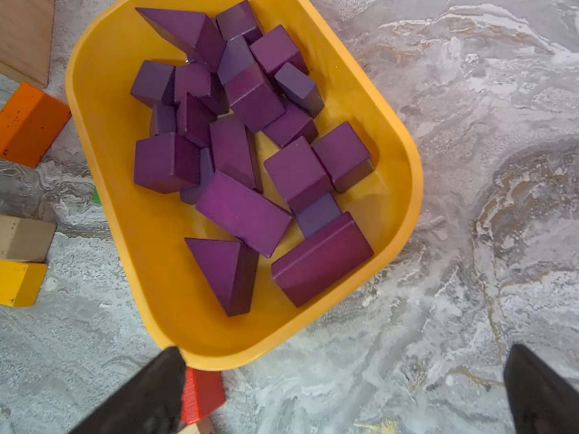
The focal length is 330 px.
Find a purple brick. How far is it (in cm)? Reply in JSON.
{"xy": [250, 217], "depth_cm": 21.2}
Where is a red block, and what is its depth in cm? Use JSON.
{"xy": [205, 397], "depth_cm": 19.3}
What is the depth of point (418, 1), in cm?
27.0
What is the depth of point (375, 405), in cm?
19.7
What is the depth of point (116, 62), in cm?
25.3
